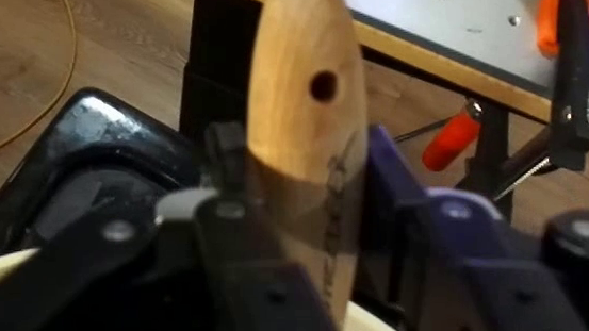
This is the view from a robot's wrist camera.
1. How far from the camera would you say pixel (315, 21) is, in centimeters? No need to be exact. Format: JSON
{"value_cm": 15}
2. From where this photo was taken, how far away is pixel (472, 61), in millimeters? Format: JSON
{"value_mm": 435}
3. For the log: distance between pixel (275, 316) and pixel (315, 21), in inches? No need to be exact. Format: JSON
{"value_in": 3}
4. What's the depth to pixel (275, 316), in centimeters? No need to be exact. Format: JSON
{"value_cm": 9}
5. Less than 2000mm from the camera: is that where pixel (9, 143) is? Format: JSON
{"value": true}
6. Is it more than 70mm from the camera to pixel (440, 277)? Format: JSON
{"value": true}
